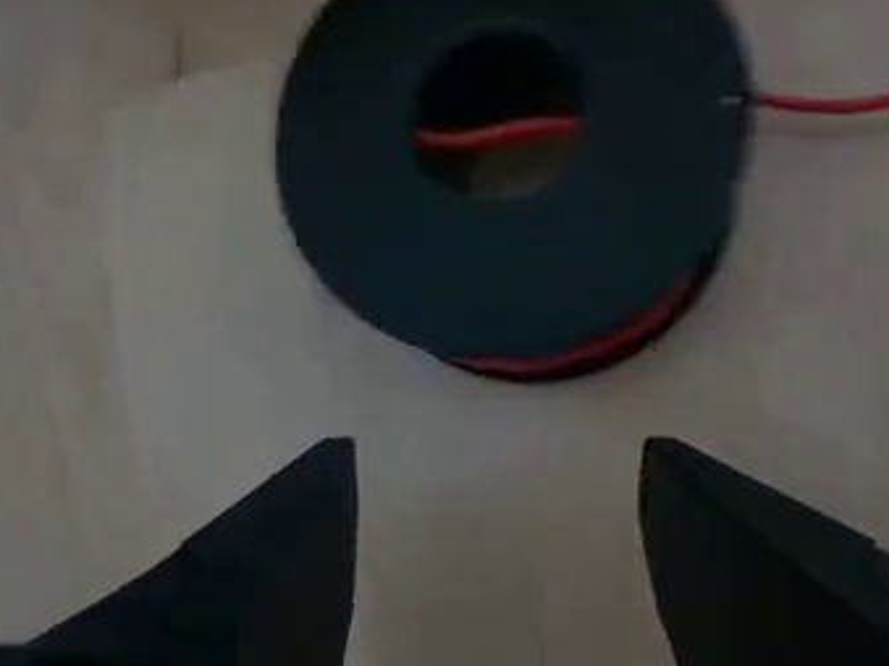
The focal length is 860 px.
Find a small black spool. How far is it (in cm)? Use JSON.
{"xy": [531, 9], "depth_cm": 11.7}
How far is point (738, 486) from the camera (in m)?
0.087
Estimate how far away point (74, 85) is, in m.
0.182
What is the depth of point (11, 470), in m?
0.170
